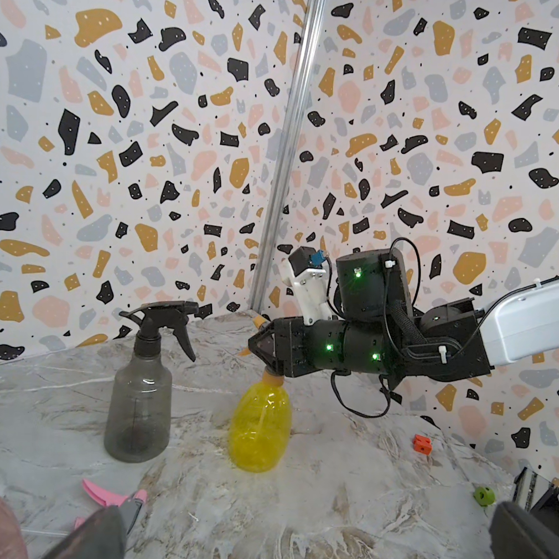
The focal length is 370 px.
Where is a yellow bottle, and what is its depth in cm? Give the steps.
Pixel: (258, 439)
Edges: (235, 413), (290, 431)
Apparent size = √((290 - 235)² + (431 - 413)²) = 58 px
Physical size ≈ 8.1 cm
Distance = focal length · physical size / apparent size = 370 · 8.1 / 58 = 51.7 cm
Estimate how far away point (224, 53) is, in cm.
68.7
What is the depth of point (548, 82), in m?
0.593
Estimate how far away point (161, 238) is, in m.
0.741
